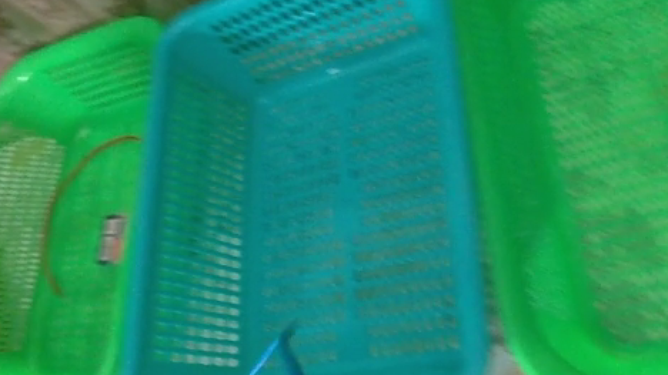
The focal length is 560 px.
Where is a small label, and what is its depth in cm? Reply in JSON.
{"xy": [114, 223], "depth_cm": 59.1}
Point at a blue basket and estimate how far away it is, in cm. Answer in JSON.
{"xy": [309, 187], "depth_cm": 50.1}
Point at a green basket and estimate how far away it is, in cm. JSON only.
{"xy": [19, 340], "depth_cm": 58.2}
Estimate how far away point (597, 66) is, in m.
0.42
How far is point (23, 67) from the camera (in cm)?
59.2
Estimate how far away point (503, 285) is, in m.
0.30
